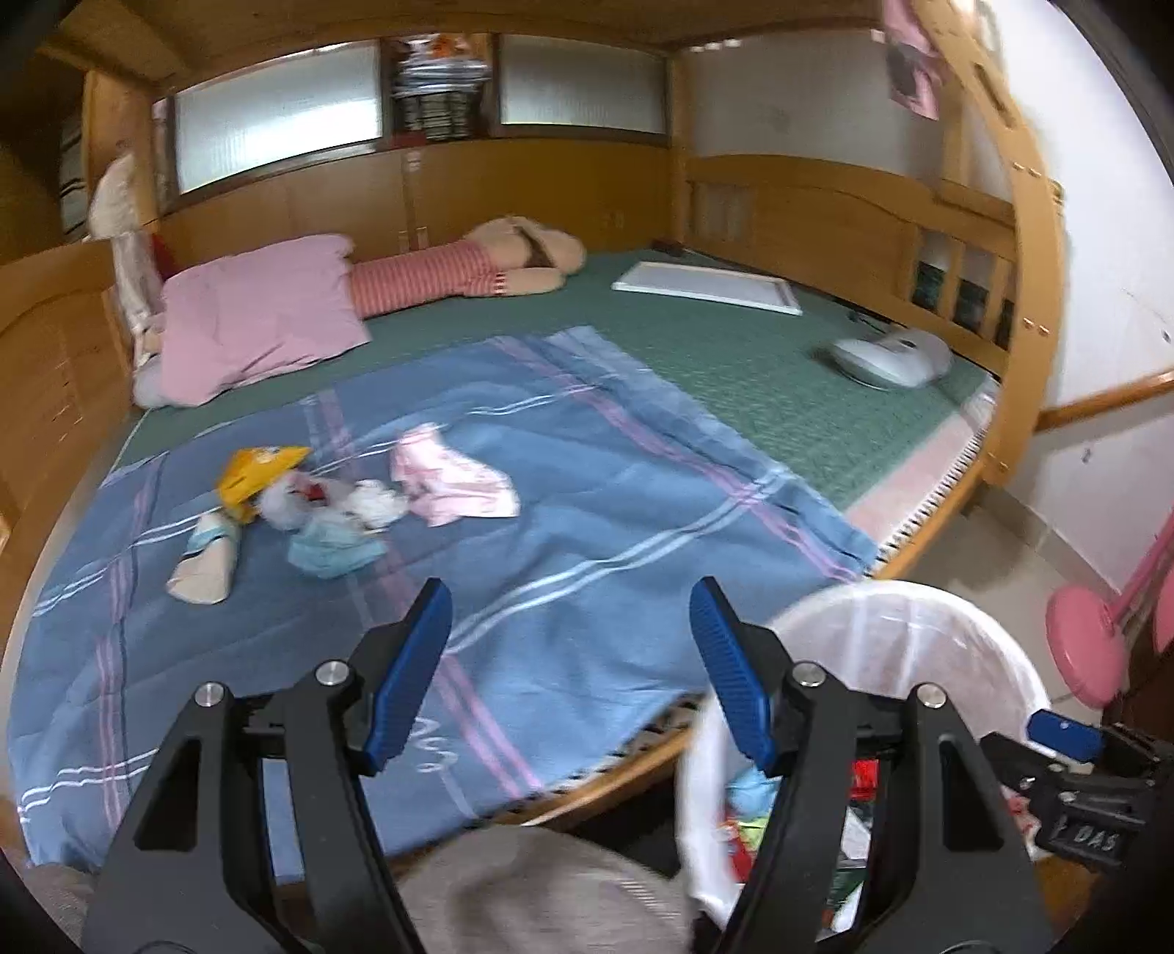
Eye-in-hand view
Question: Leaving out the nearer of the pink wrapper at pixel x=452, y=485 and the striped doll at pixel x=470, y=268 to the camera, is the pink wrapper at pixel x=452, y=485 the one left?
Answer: No.

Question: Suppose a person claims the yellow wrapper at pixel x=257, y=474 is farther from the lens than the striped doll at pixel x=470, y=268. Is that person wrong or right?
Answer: Wrong.

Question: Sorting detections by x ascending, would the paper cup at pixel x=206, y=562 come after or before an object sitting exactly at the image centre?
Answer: Before.

